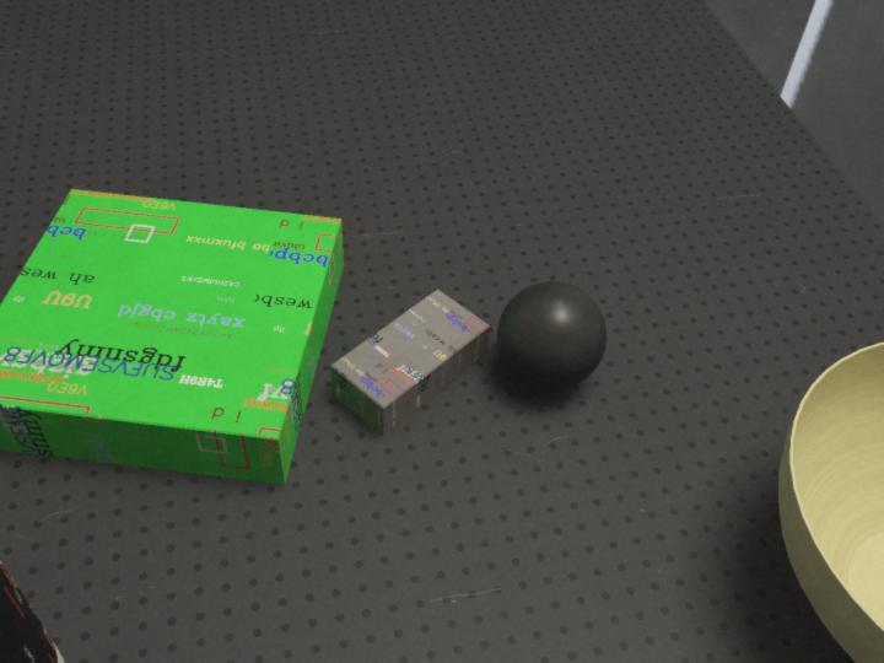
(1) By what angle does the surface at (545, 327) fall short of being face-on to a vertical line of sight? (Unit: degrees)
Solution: 36
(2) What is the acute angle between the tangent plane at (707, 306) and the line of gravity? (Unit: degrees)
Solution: 90
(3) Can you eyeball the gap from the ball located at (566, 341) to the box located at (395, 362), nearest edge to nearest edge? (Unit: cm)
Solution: 0.5
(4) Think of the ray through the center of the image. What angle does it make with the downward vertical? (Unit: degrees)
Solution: 42
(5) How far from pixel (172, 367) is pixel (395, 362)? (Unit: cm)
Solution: 10.9
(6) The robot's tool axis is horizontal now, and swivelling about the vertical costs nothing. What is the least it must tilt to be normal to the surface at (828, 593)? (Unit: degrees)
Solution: 7
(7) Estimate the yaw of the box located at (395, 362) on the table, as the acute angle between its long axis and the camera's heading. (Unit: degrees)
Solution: 40
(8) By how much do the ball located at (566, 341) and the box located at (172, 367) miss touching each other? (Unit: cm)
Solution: 9.4
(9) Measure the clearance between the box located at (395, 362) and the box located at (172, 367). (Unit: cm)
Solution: 1.2
